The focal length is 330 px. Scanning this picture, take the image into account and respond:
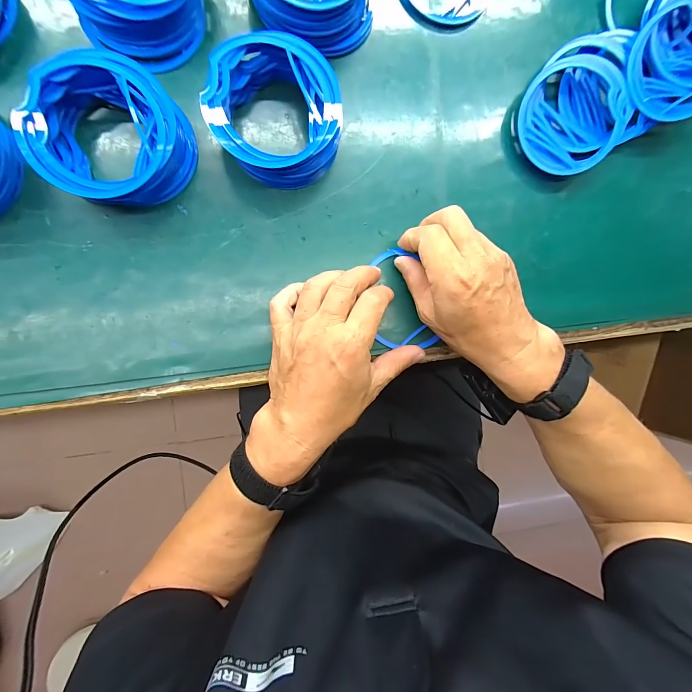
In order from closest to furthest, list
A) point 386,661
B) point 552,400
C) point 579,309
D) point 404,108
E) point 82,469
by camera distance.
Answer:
point 386,661, point 552,400, point 404,108, point 579,309, point 82,469

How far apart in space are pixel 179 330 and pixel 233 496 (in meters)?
0.14

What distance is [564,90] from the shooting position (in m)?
0.32

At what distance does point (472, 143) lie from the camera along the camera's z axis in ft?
1.03

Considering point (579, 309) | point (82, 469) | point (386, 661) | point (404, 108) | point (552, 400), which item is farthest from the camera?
point (82, 469)

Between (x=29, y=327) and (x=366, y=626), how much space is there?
32.2 cm

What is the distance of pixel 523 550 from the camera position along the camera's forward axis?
3.861ft

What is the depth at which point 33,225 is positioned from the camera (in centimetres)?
26.1

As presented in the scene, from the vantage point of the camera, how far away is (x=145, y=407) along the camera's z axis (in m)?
1.01

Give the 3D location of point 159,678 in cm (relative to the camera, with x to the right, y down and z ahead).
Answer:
(-11.0, 19.6, 19.6)

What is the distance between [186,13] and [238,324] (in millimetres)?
252

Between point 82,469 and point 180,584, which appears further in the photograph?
point 82,469

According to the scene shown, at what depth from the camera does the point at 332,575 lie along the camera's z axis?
236mm

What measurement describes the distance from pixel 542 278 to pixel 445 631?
300 mm

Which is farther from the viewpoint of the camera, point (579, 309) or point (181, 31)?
point (579, 309)

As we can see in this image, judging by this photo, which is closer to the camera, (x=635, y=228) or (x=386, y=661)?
(x=386, y=661)

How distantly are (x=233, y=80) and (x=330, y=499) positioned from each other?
36.7 centimetres

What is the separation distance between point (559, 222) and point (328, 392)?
285 mm

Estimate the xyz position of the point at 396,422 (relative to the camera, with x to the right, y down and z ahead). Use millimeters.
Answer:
(78, 118, 514)

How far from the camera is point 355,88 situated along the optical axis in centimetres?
29.5

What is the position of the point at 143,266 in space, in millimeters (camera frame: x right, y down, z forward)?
(-166, -65, 273)

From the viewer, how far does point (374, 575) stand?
9.33 inches

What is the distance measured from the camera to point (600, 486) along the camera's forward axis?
0.28 m
